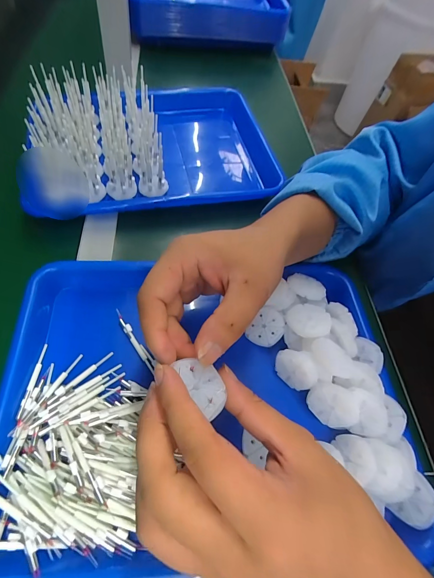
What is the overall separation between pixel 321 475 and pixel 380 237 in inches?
10.54

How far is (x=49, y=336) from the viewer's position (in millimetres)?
251

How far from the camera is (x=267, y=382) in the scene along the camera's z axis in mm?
282

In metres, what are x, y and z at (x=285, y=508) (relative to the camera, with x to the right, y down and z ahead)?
(0.028, 0.095, 0.124)

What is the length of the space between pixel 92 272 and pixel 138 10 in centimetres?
55.1

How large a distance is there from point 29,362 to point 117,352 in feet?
0.259

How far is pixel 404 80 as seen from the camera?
1404 millimetres

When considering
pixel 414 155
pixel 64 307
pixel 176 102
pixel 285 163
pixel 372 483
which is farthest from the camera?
pixel 285 163

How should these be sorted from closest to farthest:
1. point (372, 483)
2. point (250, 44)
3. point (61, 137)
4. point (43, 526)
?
point (43, 526), point (372, 483), point (61, 137), point (250, 44)

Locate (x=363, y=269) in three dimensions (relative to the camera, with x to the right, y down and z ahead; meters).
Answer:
(0.168, -0.023, 0.360)

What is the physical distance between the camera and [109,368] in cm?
24.7

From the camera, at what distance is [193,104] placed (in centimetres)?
46.7

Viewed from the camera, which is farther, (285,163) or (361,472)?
(285,163)

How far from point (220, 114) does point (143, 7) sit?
0.263m

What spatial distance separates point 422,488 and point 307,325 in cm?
13.8

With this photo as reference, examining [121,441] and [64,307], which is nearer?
[121,441]

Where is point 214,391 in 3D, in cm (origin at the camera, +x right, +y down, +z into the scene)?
(-0.4, 6.2, 17.1)

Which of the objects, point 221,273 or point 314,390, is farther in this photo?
point 314,390

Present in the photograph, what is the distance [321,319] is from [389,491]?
13.3cm

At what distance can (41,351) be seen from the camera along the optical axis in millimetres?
243

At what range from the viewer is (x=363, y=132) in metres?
0.345

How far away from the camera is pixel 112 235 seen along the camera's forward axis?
0.336m

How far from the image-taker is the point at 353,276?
0.376 m
